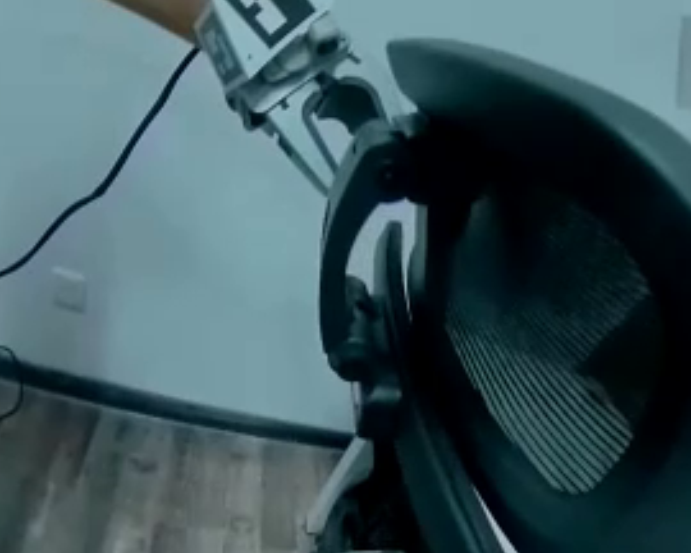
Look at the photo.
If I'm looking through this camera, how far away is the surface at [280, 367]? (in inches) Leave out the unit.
47.9

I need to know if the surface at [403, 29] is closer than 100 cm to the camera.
yes

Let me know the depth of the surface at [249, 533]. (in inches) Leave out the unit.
41.1

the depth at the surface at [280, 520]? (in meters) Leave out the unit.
1.109

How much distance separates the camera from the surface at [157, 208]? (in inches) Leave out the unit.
37.6

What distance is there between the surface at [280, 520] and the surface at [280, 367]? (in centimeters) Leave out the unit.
47.9

